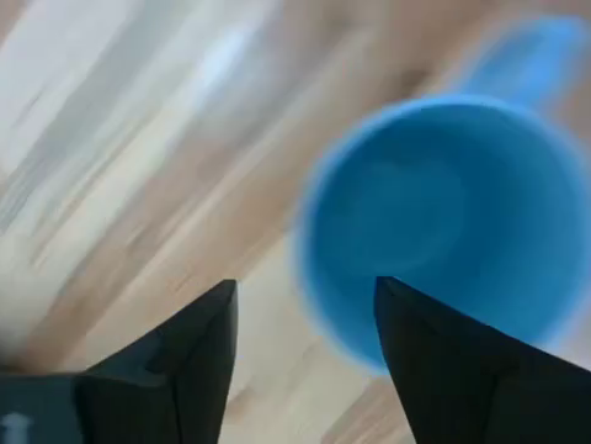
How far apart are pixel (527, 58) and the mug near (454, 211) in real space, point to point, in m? 0.079 m
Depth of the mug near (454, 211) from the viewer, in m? 0.203 m
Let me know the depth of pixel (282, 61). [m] 0.197 m
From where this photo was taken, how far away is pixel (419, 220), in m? 0.206 m
